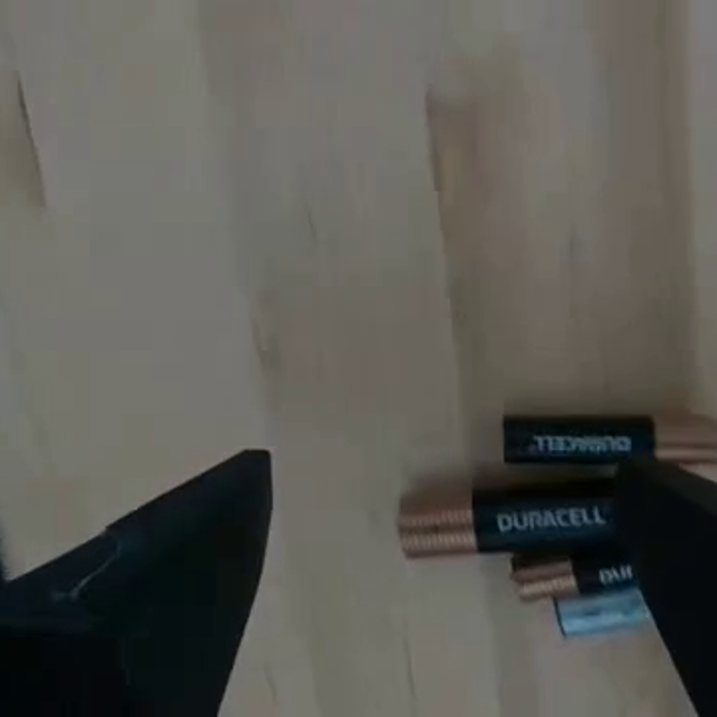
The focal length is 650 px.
(1) From the camera's perspective, should a hand pushing the Duracell battery at column 676, row 437 sideways away from the gripper start on its left or right side?
A: left B: right
Solution: A
(2) If the gripper sweeps from the far left of the camera view to the far right, does it pass the Duracell battery at column 676, row 437 after or before passing its current position?
A: before B: after
Solution: B
(3) If this photo were placed immediately to the left of another photo, would the slim blue-and-silver battery at column 612, row 610 be closer to the join than to this photo's outer edge?
A: no B: yes
Solution: B
